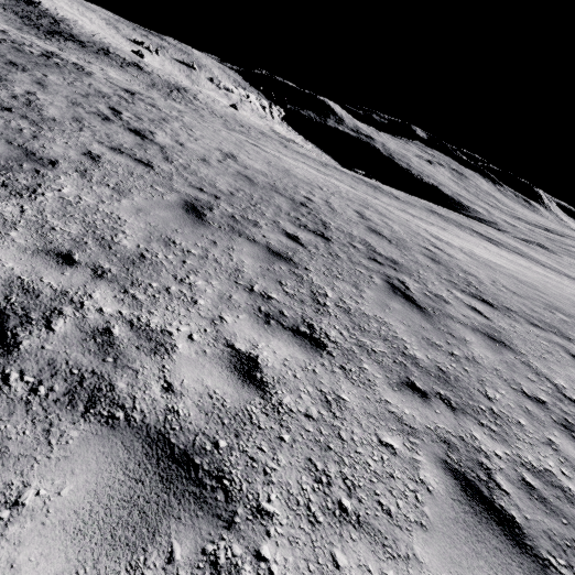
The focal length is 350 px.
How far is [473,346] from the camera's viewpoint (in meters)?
5.60

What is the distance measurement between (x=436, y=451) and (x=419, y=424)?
0.98 feet

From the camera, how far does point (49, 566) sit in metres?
1.68

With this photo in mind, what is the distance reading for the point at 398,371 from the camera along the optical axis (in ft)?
13.8

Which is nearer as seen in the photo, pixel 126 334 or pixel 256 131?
pixel 126 334

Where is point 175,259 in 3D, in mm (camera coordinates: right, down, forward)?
(-1438, -369, 4655)

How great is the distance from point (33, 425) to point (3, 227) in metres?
2.75

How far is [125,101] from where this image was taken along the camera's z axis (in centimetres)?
1308

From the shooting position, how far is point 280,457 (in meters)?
2.60

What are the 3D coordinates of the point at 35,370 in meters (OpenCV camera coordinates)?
(-1.73, 0.57, 2.55)

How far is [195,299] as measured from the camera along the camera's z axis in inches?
159

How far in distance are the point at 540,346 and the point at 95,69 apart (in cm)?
2359

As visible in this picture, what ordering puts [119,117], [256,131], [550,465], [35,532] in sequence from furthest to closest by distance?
[256,131]
[119,117]
[550,465]
[35,532]

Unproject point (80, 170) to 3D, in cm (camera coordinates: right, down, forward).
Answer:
(-345, -197, 608)

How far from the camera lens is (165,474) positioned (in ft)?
7.28

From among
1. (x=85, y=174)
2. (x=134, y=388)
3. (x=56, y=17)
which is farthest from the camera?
(x=56, y=17)

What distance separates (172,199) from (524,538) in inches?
255

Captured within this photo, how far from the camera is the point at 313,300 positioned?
5.04 metres

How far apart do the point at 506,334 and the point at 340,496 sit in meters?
5.68

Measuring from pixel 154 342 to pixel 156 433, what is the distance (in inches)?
38.1

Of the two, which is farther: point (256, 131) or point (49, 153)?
point (256, 131)

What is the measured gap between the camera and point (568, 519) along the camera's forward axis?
3056 mm

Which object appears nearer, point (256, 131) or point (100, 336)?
point (100, 336)
